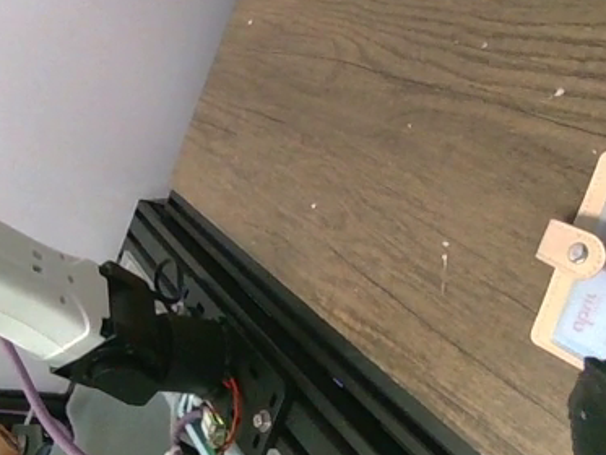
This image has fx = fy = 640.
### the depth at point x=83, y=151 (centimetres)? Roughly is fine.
The camera is 74 centimetres from point x=83, y=151.

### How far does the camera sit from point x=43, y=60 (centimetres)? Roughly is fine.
It's 67 centimetres away.

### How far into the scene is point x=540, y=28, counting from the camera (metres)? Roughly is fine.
Somewhere near 0.37 metres.

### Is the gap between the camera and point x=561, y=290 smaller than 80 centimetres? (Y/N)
Y.

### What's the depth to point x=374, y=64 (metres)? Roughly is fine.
0.48 metres, roughly.

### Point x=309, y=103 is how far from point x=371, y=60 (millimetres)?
~76 millimetres

